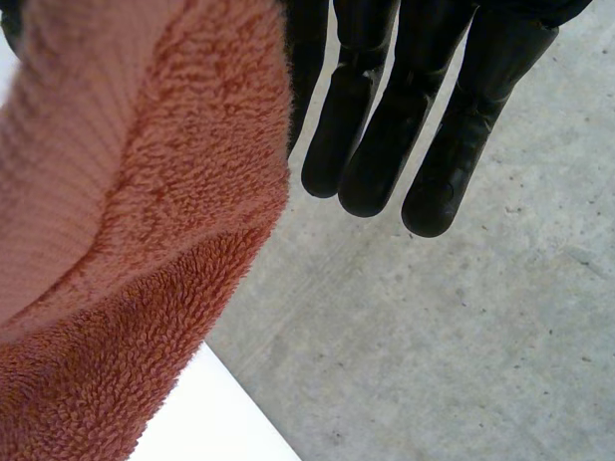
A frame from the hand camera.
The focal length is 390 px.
Report the point-to-point distance between point 221,368 and point 571,116. [m] Answer: 0.780 metres.
How far off is point 402,241 from whoever took this picture, in m? Answer: 0.716 metres.
How far are point 552,321 and point 451,329 from each other, in m? Answer: 0.154 metres.
From where this photo was taken, how far away is point 221,368, in m? Answer: 0.760 metres.
